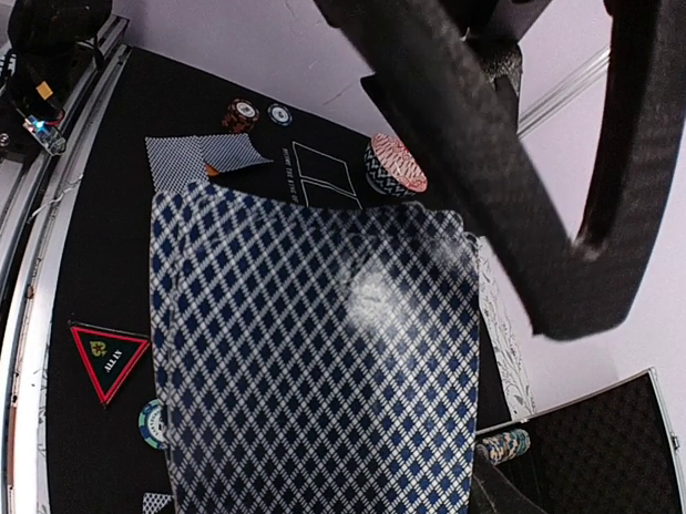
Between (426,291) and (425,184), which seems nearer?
(426,291)

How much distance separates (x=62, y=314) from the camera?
22.4 centimetres

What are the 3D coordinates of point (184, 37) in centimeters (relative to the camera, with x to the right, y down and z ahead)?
(-23.3, -32.3, 45.6)

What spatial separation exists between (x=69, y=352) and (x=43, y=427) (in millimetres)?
58

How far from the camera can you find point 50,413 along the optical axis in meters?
0.185

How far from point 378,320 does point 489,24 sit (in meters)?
0.100

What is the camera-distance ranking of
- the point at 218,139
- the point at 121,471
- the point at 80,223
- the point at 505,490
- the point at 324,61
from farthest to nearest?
the point at 324,61 → the point at 218,139 → the point at 80,223 → the point at 121,471 → the point at 505,490

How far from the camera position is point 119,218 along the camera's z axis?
29.1 cm

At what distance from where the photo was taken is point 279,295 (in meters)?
0.065

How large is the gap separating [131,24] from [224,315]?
1.940 feet

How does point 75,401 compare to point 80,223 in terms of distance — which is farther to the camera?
point 80,223

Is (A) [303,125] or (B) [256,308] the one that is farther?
(A) [303,125]

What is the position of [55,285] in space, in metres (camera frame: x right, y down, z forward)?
(-0.218, 0.022, 0.229)

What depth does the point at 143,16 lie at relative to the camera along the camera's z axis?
16.58 inches

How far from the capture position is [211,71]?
0.510 meters

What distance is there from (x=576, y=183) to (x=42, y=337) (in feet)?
2.586

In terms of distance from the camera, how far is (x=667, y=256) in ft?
1.471

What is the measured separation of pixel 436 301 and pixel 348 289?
18 mm

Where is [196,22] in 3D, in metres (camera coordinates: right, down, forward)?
(-0.209, -0.336, 0.440)

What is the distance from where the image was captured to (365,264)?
72 millimetres

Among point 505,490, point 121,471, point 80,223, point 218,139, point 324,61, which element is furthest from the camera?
point 324,61

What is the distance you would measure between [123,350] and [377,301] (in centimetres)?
25.0

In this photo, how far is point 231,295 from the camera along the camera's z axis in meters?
0.060
